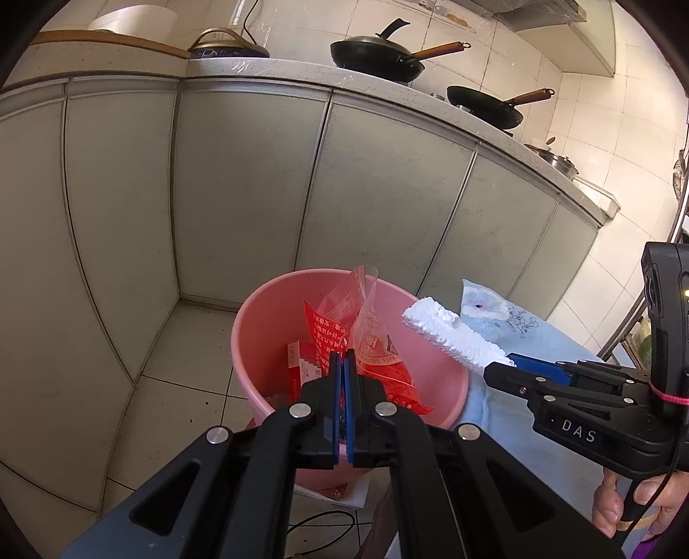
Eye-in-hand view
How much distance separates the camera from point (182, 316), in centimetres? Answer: 76.0 centimetres
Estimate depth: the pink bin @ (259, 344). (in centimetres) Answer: 25.5 centimetres
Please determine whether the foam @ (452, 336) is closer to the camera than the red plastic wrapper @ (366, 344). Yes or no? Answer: no
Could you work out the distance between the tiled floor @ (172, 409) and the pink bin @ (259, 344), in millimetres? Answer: 507 millimetres
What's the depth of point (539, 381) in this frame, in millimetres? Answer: 121 millimetres
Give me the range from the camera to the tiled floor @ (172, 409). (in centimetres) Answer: 52.8 centimetres
